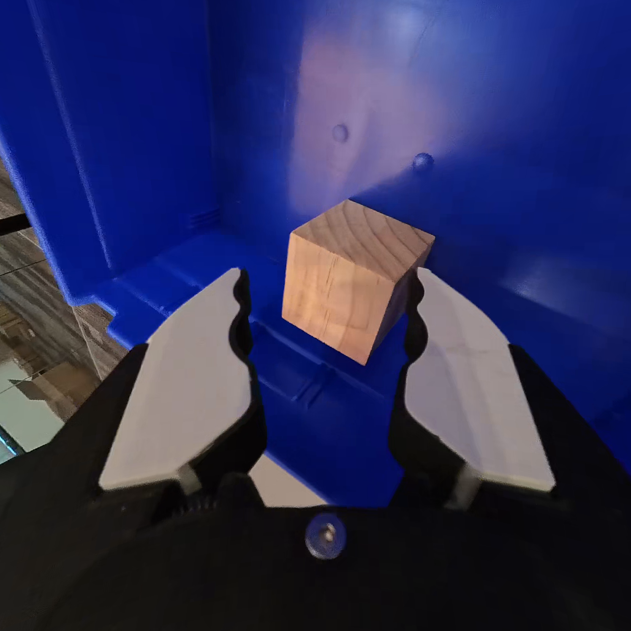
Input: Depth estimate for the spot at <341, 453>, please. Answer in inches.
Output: 6.0 in
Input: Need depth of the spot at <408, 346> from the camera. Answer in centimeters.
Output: 10.4 cm
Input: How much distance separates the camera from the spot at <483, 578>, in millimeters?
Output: 46 mm
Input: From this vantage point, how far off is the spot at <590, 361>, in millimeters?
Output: 152 mm
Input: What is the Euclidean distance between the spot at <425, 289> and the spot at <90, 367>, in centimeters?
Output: 447.0 cm
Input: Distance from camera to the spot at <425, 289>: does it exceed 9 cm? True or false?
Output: true
